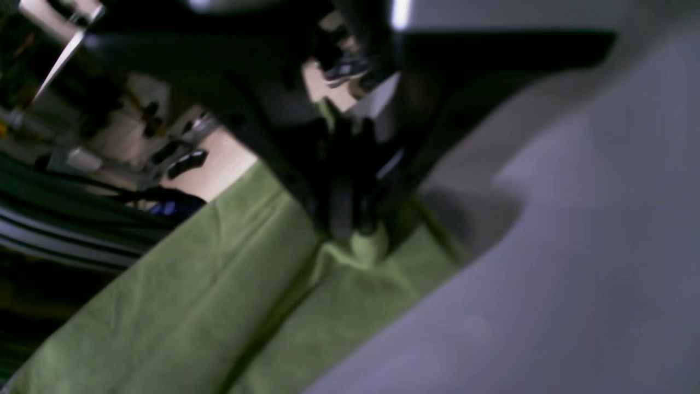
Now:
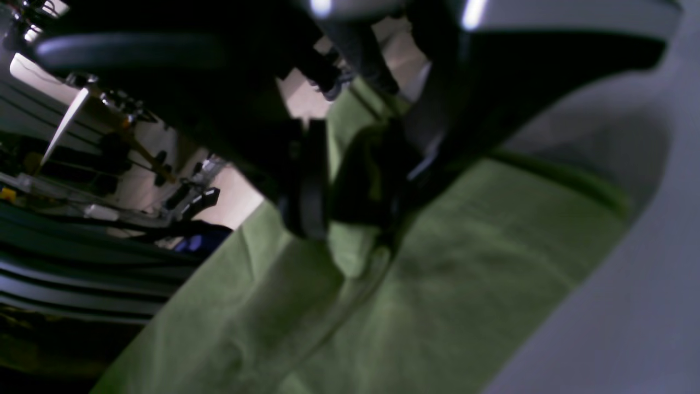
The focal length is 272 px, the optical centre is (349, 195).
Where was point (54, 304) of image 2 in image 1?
[42, 248]
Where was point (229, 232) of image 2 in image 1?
[203, 203]
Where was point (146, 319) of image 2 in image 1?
[118, 269]
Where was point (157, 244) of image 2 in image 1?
[133, 205]
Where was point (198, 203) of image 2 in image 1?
[184, 162]
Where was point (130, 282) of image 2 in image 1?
[109, 237]
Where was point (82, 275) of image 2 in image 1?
[69, 227]
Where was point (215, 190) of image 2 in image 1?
[203, 152]
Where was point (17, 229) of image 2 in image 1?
[16, 181]
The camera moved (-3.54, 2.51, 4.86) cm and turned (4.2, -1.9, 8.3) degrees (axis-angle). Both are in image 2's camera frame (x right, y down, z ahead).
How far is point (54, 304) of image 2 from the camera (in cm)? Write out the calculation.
Match in image 1: (42, 248)
Lens distortion: too large to triangulate
Depth by eye: about 25.8 cm
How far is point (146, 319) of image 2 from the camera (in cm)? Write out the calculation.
Match in image 1: (118, 269)
Lens distortion: too large to triangulate
Depth by eye: about 31.2 cm
